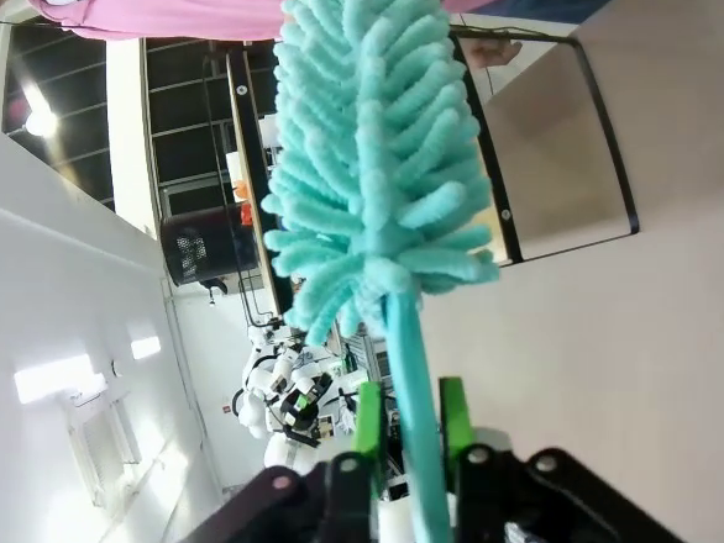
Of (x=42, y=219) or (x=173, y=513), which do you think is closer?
(x=42, y=219)

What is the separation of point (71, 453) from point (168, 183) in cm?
384.2

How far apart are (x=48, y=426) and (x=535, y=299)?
261.4 centimetres

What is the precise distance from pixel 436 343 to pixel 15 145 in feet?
8.96

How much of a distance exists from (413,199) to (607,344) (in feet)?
1.35

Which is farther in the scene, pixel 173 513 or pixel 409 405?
pixel 173 513

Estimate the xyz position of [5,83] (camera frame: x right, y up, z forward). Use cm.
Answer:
(-408.3, 222.2, 366.3)

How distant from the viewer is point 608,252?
0.42 m

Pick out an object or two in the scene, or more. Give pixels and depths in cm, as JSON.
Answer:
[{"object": "teal fluffy duster", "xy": [373, 162], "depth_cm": 13.2}]

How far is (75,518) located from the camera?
192.9 cm

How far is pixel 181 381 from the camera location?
16.574 ft

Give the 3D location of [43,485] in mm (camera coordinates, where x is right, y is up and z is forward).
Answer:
(-1674, -1120, 1747)

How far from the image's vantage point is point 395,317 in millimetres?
134

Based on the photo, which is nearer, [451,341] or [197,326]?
[451,341]

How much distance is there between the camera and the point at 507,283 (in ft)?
2.08

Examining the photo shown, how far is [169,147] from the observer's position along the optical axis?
5224 mm

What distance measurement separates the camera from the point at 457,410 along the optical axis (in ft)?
0.41

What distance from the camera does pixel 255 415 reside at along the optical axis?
2.06m
